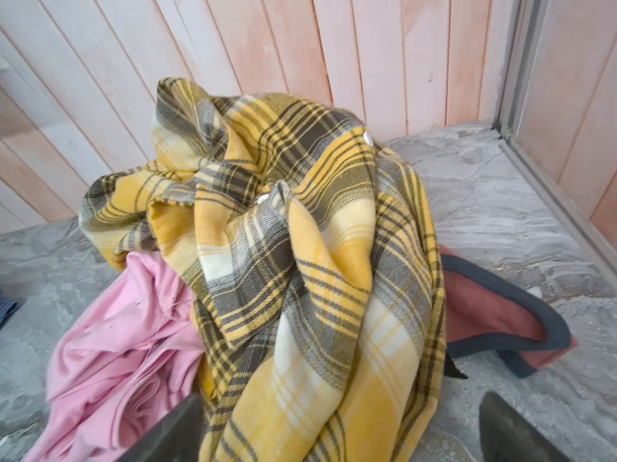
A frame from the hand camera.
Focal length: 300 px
Q: fingertip offset to the yellow plaid garment at (282, 211) in gripper frame (centimeters)? Just the number. Use signs: + is right and up and forward.
Answer: -3.7, 1.2, 13.1
how far forward along the tool axis is the pink cloth at (124, 363) relative to the finger tips
[centimeters] Just the number.
Answer: 12.6
The pink cloth at (124, 363) sits on which side of the fingers, left or right?
Answer: left
